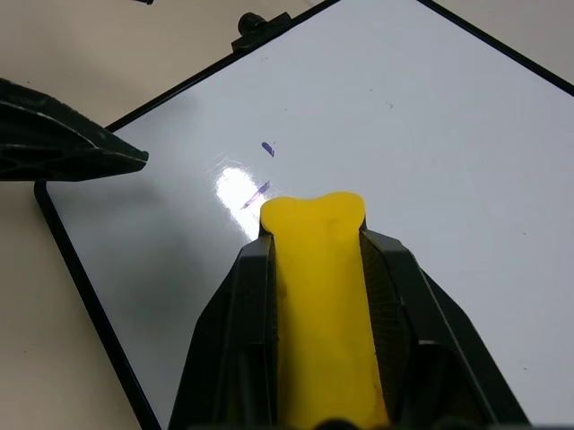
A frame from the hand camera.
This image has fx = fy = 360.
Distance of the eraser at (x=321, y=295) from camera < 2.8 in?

no

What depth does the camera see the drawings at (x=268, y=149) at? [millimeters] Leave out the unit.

152

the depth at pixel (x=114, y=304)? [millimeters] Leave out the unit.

126

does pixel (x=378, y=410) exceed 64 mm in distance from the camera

yes

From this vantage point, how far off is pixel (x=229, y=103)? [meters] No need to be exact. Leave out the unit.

0.16

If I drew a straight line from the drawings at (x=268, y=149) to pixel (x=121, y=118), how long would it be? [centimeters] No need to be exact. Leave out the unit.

7

